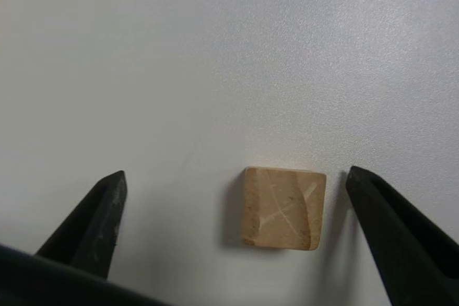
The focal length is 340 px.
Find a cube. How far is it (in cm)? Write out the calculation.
Location: (283, 207)
Opposite edges: (242, 205), (322, 211)
Size in the image = sqrt((322 - 242)^2 + (211 - 205)^2) = 80 px
Physical size ≈ 2.6 cm
Depth = focal length * physical size / size in the image = 340 * 2.6 / 80 = 11.1 cm
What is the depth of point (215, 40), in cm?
12.5
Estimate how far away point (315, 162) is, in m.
0.125
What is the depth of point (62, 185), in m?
0.139
